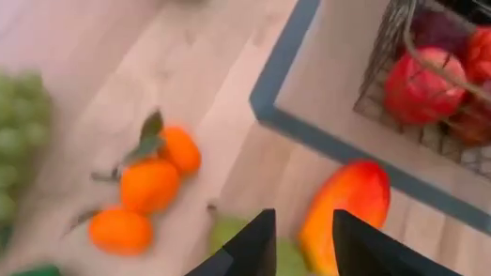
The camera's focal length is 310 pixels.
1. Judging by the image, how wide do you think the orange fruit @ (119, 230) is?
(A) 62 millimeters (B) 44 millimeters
(B)
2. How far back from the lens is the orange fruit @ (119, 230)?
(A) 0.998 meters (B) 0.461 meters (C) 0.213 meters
(C)
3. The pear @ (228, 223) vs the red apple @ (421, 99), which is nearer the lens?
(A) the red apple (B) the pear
(B)
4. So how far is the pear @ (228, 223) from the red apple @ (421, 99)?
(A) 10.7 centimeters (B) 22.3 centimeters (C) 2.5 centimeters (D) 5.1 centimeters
(B)
